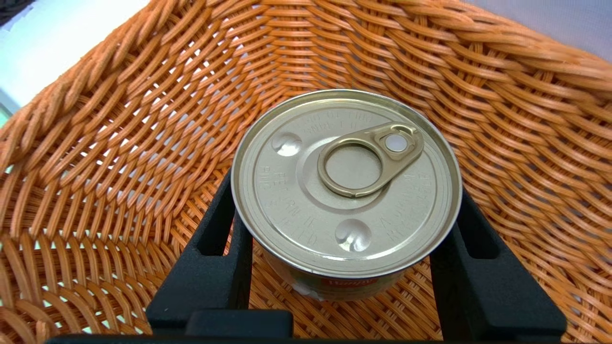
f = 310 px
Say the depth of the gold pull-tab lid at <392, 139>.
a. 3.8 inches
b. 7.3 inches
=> a.
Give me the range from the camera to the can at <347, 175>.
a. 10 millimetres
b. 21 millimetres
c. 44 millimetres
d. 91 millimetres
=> d.
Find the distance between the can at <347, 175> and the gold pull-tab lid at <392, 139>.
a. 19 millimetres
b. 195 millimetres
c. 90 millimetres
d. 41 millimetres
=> a.
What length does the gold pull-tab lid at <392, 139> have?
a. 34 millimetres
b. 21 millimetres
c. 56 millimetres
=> a.
